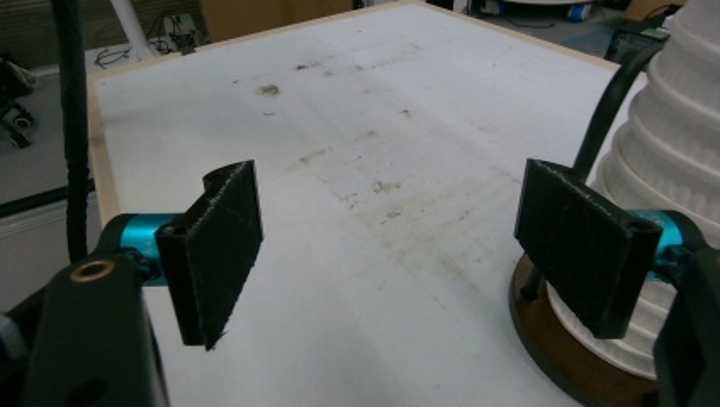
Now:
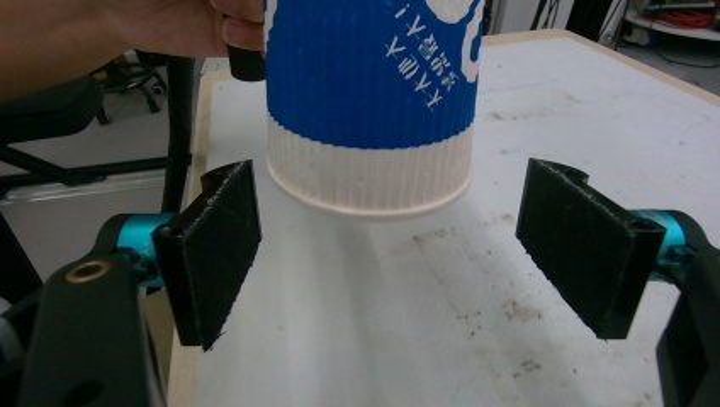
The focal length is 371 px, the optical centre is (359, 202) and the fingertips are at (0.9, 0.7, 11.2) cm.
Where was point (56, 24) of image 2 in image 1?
out of view
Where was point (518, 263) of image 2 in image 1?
[382, 159]
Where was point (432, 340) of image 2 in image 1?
[322, 216]
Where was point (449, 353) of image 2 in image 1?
[335, 221]
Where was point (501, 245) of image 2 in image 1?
[368, 150]
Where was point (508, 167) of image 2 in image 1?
[370, 101]
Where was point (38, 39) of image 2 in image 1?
out of view
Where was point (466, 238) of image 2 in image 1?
[341, 151]
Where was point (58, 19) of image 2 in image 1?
out of view
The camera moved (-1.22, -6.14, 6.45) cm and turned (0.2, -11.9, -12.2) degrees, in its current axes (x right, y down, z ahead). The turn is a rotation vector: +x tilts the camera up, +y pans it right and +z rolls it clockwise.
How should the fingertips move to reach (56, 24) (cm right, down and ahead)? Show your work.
Same point in image 1: out of view, so can't triangulate
Estimated depth ≈ 22.9 cm
Right of the camera ≈ -18.9 cm
Down from the camera ≈ -11.1 cm
Offset = (right, down, depth) - fingertips = (-18.9, -11.1, 22.9) - (0.9, 0.7, 11.2) = (-19.8, -11.8, 11.7) cm
If I closed now, would that point be between the fingertips? no
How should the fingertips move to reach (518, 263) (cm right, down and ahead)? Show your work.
Same point in image 1: (382, 159)
Lens distortion: small
With the camera's turn undone = (382, 159) rotated by (-0.2, 11.9, 12.2) degrees = (470, 173)
Parallax in y = 173 - 263 = -90 px
Pixels from centre = 173 - 202 = -29 px
Depth = (focal length · move down - pixels from centre · move ahead) / parallax = (371 · (-6.14) - (-29) · 6.45) / (-90) = (-2277.94 - (-187.05)) / (-90) = -2090.89 / (-90) = 23.2 cm
Right of the camera = (x - centre x) · depth / focal length = (518 - 359) · 23.2 / 371 = 9.9 cm
Down from the camera = (y - centre y) · depth / focal length = (263 - 202) · 23.2 / 371 = 3.8 cm
Offset = (right, down, depth) - fingertips = (9.9, 3.8, 23.2) - (0.9, 0.7, 11.2) = (9.0, 3.1, 12.0) cm
If I closed now, would that point be between the fingertips? no
